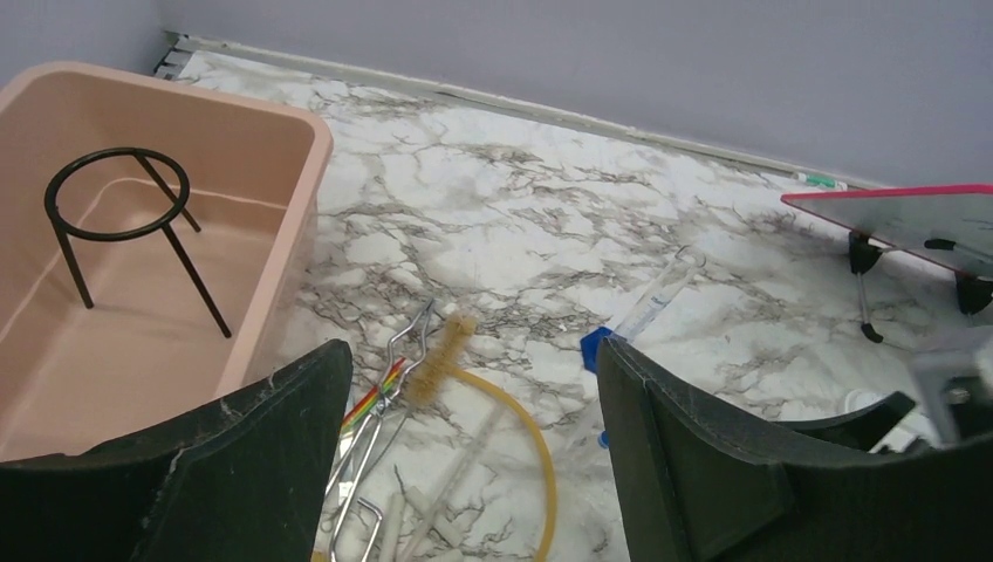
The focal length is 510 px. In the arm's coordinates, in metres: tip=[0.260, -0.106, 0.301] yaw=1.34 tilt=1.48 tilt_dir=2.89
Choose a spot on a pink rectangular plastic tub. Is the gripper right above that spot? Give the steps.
Pink rectangular plastic tub: pixel (111, 365)
Going straight down, the gripper lands at: (405, 523)
Offset right in the picture ≈ -0.239 m
Offset up in the picture ≈ 0.104 m
Picture right, in the arm's axes = (cos(yaw), sin(yaw)) = (cos(1.34), sin(1.34)) = (0.229, 0.973)
Picture up, in the arm's axes = (-sin(yaw), cos(yaw)) = (-0.973, 0.229)
Move = offset right × picture right + offset up × picture up = -0.239 × (0.229, 0.973) + 0.104 × (-0.973, 0.229) = (-0.156, -0.209) m
New position = tip + move = (0.260, -0.106) + (-0.156, -0.209) = (0.104, -0.315) m
Length of the move = √((-0.156)² + (-0.209)²) = 0.261 m
Lined up (within 0.02 m)? 0.261 ≥ 0.02, so no
